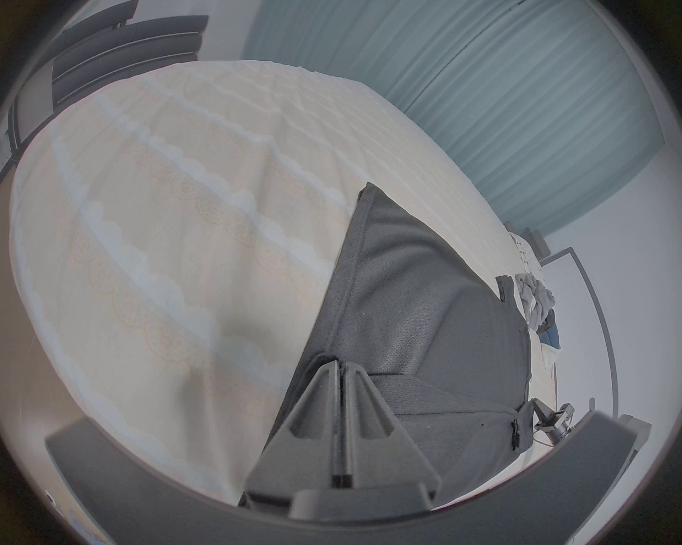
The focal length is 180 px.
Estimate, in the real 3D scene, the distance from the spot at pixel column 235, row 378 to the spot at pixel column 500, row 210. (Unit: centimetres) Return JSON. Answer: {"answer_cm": 197.0}
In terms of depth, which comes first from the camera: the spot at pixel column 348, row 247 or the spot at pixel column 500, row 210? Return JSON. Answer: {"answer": "spot at pixel column 348, row 247"}
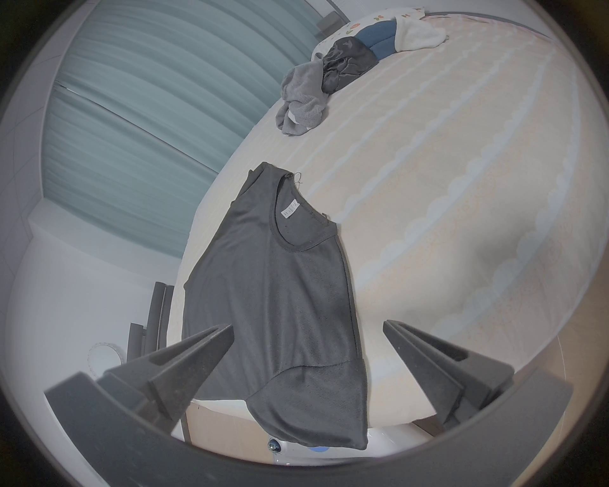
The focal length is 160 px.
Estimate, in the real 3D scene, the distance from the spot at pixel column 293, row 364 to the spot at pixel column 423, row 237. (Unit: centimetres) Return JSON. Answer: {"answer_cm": 17.7}
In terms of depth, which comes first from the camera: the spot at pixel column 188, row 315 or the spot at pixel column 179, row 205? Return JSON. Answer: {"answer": "spot at pixel column 188, row 315"}
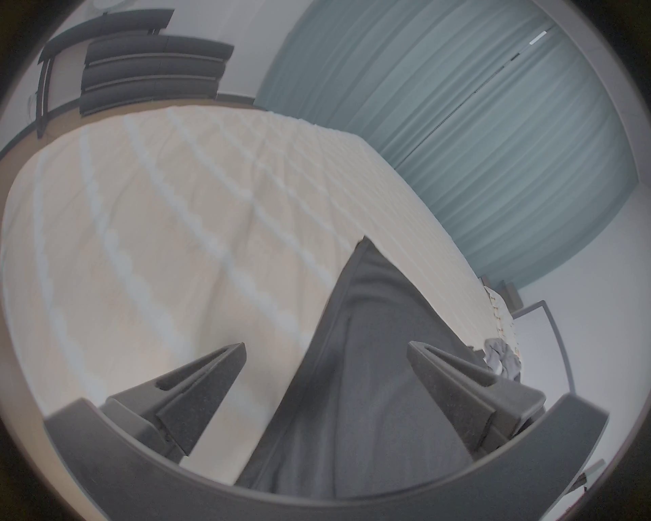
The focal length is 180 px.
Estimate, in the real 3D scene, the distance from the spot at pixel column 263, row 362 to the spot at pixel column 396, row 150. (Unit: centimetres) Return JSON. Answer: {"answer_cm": 152.8}
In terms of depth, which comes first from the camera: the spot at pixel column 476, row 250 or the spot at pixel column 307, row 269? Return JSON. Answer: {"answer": "spot at pixel column 307, row 269"}
